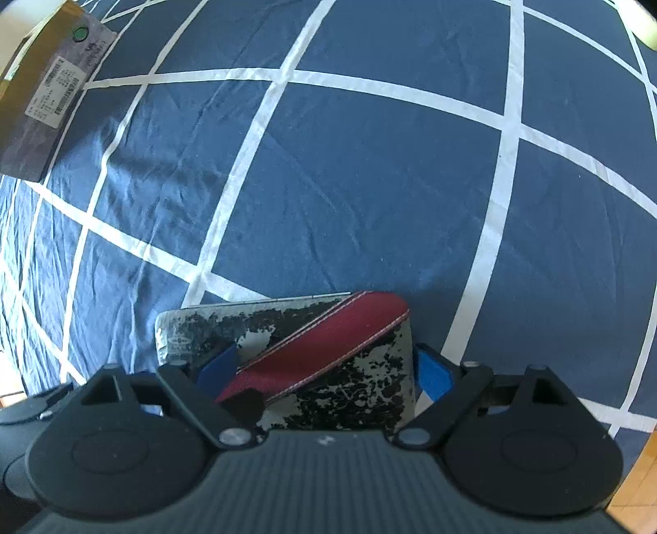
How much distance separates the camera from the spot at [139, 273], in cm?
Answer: Close to 20.1cm.
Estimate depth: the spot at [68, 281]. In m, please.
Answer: Looks like 0.228m.
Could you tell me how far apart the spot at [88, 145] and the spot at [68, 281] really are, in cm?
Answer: Close to 14.6cm.
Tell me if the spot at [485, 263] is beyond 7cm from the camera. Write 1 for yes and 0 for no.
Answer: 1
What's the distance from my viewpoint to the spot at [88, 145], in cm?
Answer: About 23.4cm.
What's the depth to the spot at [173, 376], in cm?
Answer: Around 7.9cm.
